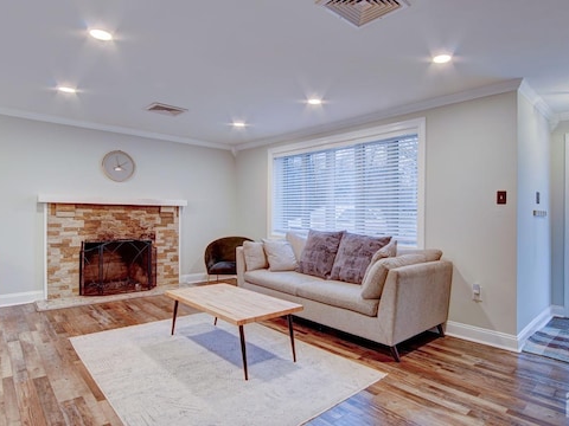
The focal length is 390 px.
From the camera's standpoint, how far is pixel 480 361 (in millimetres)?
2940

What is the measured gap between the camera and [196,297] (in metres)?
3.32

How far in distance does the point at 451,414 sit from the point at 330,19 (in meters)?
2.46

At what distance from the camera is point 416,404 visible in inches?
91.6

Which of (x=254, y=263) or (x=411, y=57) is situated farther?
(x=254, y=263)

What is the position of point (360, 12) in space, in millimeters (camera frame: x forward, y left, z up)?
(2237, -452, 1180)

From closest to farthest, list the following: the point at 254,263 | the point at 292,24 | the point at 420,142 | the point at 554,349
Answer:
the point at 292,24, the point at 554,349, the point at 420,142, the point at 254,263

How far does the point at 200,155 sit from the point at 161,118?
1.50 m

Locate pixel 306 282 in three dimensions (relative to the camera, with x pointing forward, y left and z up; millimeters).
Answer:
(3890, -228, -701)

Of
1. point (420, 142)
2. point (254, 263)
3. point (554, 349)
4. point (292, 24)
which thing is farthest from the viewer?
point (254, 263)

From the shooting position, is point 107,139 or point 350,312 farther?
point 107,139

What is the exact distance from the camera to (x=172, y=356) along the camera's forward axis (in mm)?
3102

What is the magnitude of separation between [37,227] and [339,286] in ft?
12.4

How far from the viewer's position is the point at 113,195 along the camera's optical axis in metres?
5.48

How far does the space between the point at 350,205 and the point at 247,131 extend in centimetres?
185

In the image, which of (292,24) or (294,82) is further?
(294,82)

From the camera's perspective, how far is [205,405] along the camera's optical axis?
7.79 ft

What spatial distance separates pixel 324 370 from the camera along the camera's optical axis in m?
2.80

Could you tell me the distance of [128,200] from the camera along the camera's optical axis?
5517 millimetres

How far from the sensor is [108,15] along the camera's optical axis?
238 centimetres

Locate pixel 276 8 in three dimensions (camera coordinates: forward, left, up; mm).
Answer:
(2222, 40, 1174)

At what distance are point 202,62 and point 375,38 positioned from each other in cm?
133

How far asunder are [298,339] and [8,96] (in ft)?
12.2
